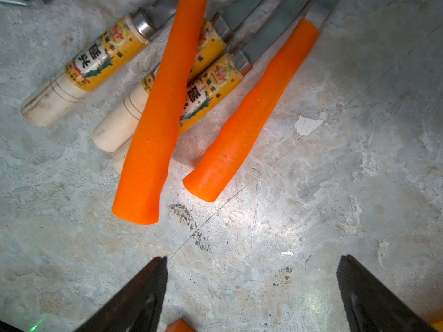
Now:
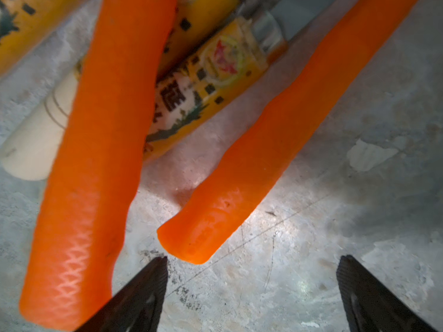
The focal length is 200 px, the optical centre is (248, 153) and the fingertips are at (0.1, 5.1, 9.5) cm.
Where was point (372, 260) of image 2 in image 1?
[320, 196]
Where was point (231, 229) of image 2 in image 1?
[229, 175]
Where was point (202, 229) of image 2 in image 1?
[211, 174]
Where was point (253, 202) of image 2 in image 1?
[241, 156]
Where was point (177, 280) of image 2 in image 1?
[193, 227]
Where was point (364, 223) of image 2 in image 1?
[311, 170]
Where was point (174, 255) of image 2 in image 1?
[193, 194]
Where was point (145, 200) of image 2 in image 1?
[173, 166]
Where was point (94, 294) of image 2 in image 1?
[151, 210]
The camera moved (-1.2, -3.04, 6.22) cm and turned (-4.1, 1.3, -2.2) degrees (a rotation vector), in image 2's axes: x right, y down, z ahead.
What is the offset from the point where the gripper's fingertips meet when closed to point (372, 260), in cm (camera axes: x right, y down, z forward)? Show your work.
In image 1: (320, 196)
Lens distortion: small
With the camera's turn undone = (320, 196) rotated by (4.1, -1.3, 2.2) degrees = (313, 184)
Shift in y = 184 - 260 = -76 px
Pixels from centre = 184 - 153 = 31 px
Depth = (focal length · move down - pixels from centre · move ahead) / shift = (200 · (-3.04) - 31 · 6.22) / (-76) = (-608 - 192.82) / (-76) = -800.82 / (-76) = 10.5 cm
Right of the camera ≈ 6.5 cm
Down from the camera ≈ 5.3 cm
Offset = (right, down, depth) - fingertips = (6.5, 5.3, 10.5) - (0.1, 5.1, 9.5) = (6.4, 0.2, 1.0) cm
If I closed now, would that point be between the fingertips? no
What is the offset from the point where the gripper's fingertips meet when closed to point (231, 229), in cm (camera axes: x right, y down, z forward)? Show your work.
In image 1: (229, 175)
Lens distortion: small
With the camera's turn undone = (229, 175) rotated by (4.1, -1.3, 2.2) degrees = (224, 160)
Shift in y = 160 - 229 = -69 px
Pixels from centre = 160 - 153 = 7 px
Depth = (focal length · move down - pixels from centre · move ahead) / shift = (200 · (-3.04) - 7 · 6.22) / (-69) = (-608 - 43.54) / (-69) = -651.54 / (-69) = 9.4 cm
Right of the camera ≈ -0.8 cm
Down from the camera ≈ 3.3 cm
Offset = (right, down, depth) - fingertips = (-0.8, 3.3, 9.4) - (0.1, 5.1, 9.5) = (-0.9, -1.8, -0.1) cm
If I closed now, would that point be between the fingertips? maybe
